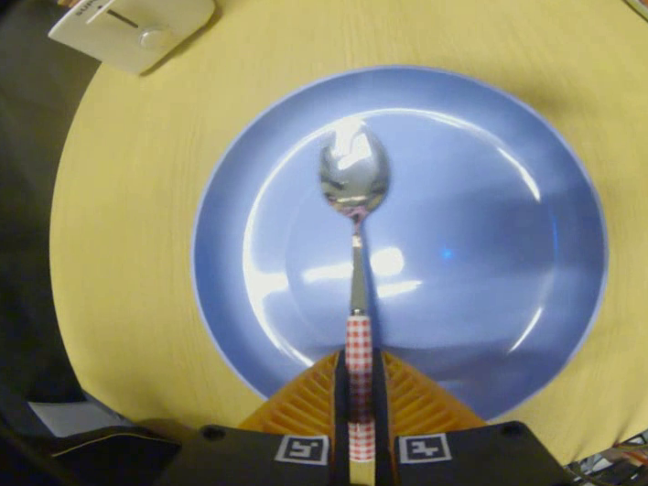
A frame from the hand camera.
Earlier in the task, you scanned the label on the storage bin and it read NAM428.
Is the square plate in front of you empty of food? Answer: The plate is round, not square, and has no food on it.
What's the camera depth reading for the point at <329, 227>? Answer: 15.5 cm.
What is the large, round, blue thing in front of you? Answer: A plate
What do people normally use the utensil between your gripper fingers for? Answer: Eating or stirring food
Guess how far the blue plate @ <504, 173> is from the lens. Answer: Approximately 12.6 cm.
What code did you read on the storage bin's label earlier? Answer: NAM428
